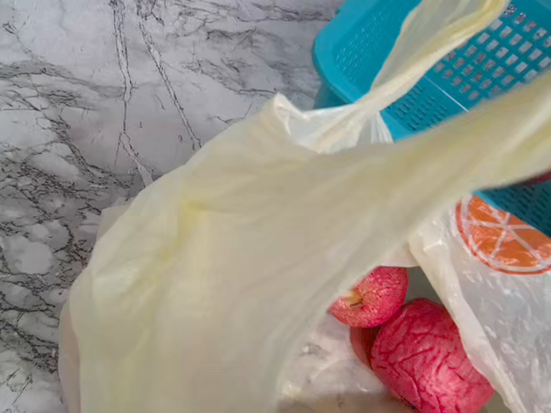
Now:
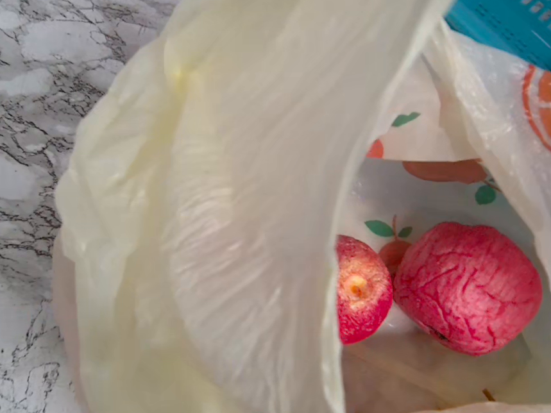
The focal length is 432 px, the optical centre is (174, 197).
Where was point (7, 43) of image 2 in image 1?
out of view
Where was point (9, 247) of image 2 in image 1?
out of view
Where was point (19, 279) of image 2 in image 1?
out of view
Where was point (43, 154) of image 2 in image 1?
out of view
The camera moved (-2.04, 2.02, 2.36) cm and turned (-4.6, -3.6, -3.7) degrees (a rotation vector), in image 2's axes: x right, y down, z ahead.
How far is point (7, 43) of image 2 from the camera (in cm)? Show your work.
Match in image 1: out of view, so can't triangulate
Estimated depth ≈ 27.9 cm
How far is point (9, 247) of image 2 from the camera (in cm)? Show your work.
Match in image 1: out of view, so can't triangulate
Estimated depth ≈ 23.6 cm
